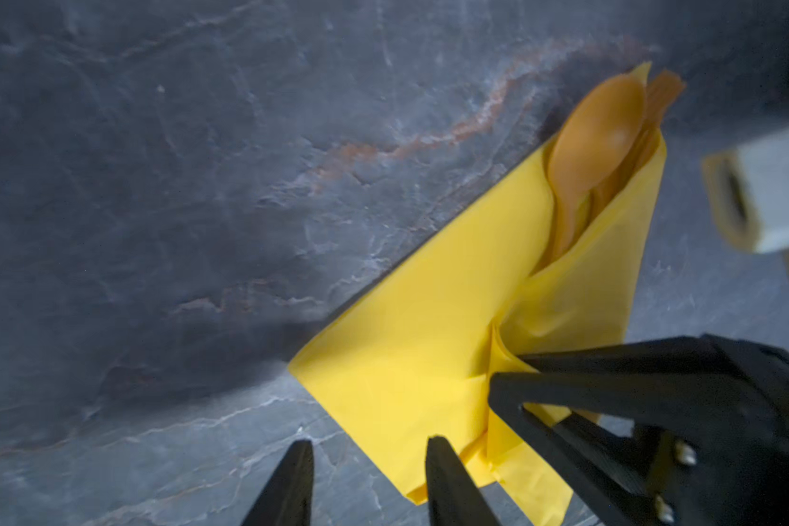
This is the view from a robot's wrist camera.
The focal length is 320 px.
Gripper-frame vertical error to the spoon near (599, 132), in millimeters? up 78 mm
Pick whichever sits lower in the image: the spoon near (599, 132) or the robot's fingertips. the robot's fingertips
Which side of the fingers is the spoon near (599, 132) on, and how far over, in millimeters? right 98 mm
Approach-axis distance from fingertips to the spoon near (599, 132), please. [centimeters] 7.9 cm
